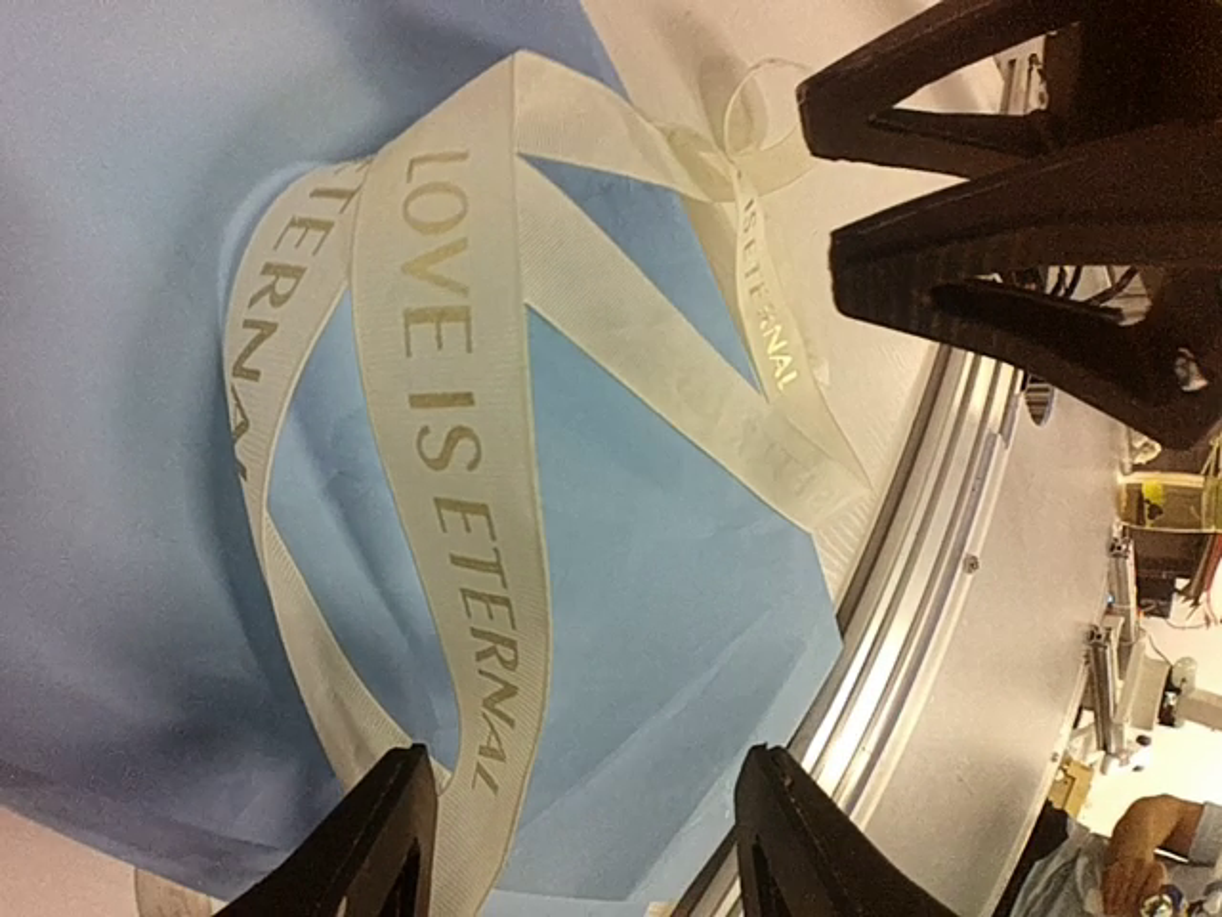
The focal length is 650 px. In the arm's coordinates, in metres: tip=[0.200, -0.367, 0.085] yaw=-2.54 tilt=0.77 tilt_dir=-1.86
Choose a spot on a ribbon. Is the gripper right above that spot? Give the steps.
Ribbon: pixel (449, 440)
Where the gripper would land: (470, 692)
Gap right in the picture ≈ -0.019 m
Gap up in the picture ≈ 0.053 m
Picture right, in the arm's axes = (cos(yaw), sin(yaw)) = (cos(-2.54), sin(-2.54)) = (-0.824, -0.566)
Picture up, in the arm's axes = (-sin(yaw), cos(yaw)) = (0.566, -0.824)
Move = gap right × picture right + gap up × picture up = -0.019 × (-0.824, -0.566) + 0.053 × (0.566, -0.824) = (0.046, -0.033) m
Target = tip + move = (0.200, -0.367) + (0.046, -0.033) = (0.246, -0.400) m
Length of the move = √(0.046² + (-0.033)²) = 0.057 m
Lined up (within 0.02 m)? 0.057 ≥ 0.02, so no
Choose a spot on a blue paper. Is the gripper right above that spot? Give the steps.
Blue paper: pixel (650, 574)
Where the gripper would land: (470, 692)
Gap right in the picture ≈ 0.055 m
Gap up in the picture ≈ 0.020 m
Picture right, in the arm's axes = (cos(yaw), sin(yaw)) = (cos(-2.54), sin(-2.54)) = (-0.824, -0.566)
Picture up, in the arm's axes = (-sin(yaw), cos(yaw)) = (0.566, -0.824)
Move = gap right × picture right + gap up × picture up = 0.055 × (-0.824, -0.566) + 0.020 × (0.566, -0.824) = (-0.034, -0.048) m
Target = tip + move = (0.200, -0.367) + (-0.034, -0.048) = (0.166, -0.415) m
Length of the move = √((-0.034)² + (-0.048)²) = 0.059 m
Lined up (within 0.02 m)? 0.059 ≥ 0.02, so no
